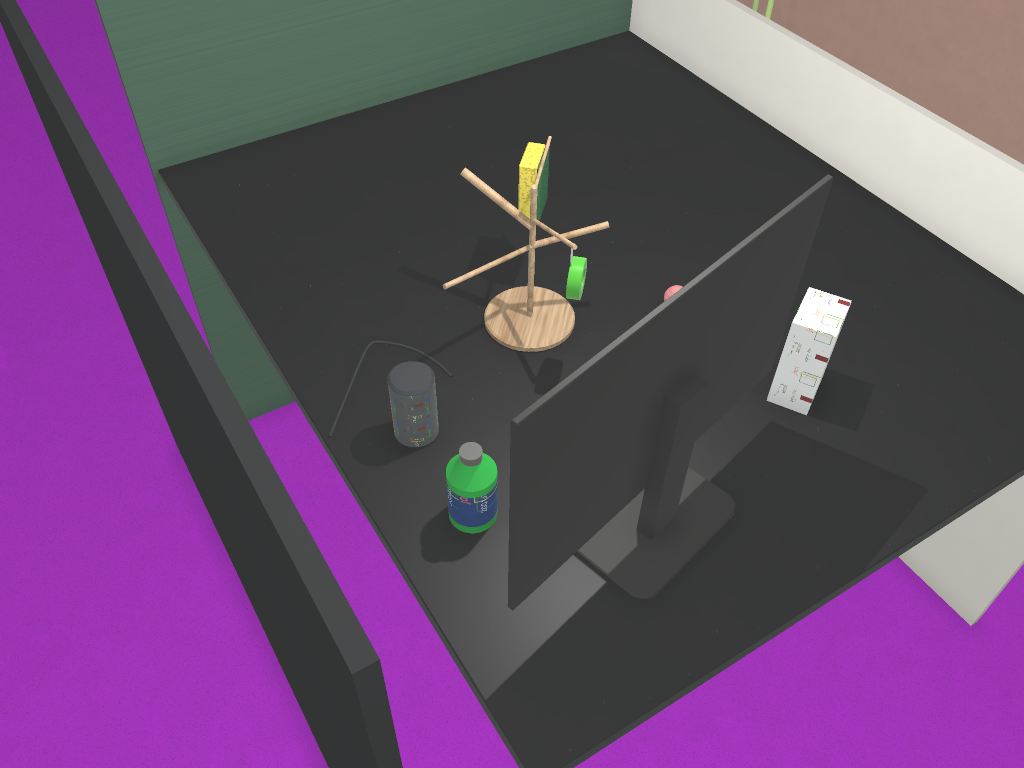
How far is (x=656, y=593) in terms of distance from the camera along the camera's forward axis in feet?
3.80

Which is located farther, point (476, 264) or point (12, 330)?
point (12, 330)

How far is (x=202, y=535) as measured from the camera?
214.3cm

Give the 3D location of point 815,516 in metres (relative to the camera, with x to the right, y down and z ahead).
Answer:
(0.422, 0.184, 1.252)

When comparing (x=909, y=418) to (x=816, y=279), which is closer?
(x=909, y=418)

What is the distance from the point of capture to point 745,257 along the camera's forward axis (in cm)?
98.8

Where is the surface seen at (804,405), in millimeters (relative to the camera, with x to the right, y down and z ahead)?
(444, 33, 1366)

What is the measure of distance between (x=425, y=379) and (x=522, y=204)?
34.4cm

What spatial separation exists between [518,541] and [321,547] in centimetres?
128.8

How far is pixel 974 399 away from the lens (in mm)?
1404

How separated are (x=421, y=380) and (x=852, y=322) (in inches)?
29.82

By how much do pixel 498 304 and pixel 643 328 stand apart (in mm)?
657

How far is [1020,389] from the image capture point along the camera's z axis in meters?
1.42

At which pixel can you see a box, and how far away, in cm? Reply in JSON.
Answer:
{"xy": [808, 350], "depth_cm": 129.4}

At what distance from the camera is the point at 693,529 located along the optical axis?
1.22 m

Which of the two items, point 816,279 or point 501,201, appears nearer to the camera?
point 501,201

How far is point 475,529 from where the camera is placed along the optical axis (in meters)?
1.22

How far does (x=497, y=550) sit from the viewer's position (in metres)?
1.21
